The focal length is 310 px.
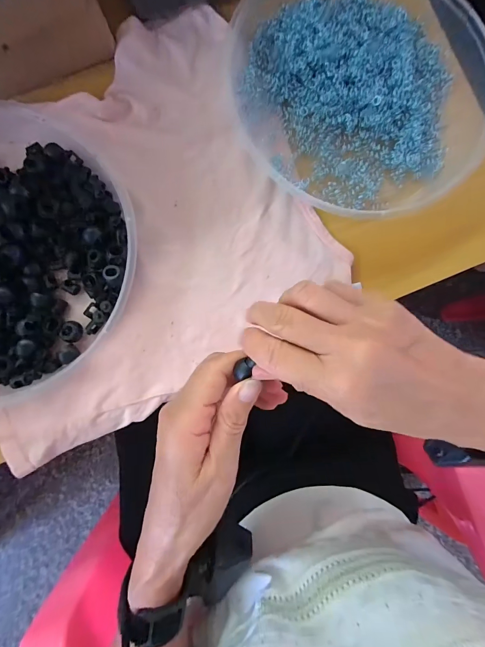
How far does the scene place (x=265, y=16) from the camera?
26.6cm

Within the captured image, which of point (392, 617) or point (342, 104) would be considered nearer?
point (392, 617)

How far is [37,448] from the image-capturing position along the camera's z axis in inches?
10.58

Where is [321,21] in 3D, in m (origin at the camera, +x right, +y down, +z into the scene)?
(0.068, -0.260, 0.257)

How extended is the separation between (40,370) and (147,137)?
22.3 centimetres

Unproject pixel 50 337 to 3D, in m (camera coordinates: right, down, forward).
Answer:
(-0.160, 0.011, 0.262)

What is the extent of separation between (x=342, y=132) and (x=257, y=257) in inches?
5.40

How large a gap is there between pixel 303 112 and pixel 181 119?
0.362ft

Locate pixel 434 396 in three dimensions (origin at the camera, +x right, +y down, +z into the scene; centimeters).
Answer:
(10.3, 3.9, 17.2)

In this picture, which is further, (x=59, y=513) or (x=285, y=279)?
(x=59, y=513)

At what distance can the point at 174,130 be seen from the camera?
0.914ft

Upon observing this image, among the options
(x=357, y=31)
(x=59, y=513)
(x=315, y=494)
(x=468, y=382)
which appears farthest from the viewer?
(x=59, y=513)

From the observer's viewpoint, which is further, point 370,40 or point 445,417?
point 370,40

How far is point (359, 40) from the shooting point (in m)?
0.261

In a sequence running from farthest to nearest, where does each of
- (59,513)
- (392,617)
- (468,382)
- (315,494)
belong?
(59,513) > (315,494) > (392,617) > (468,382)

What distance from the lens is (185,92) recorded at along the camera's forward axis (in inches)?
10.89

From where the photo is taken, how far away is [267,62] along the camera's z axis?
10.52 inches

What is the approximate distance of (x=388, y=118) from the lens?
0.271m

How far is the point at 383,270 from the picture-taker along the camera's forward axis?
287 mm

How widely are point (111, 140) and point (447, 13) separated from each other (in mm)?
324

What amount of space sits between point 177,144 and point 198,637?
0.433 metres

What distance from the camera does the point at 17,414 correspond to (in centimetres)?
26.7

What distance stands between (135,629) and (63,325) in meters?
0.216
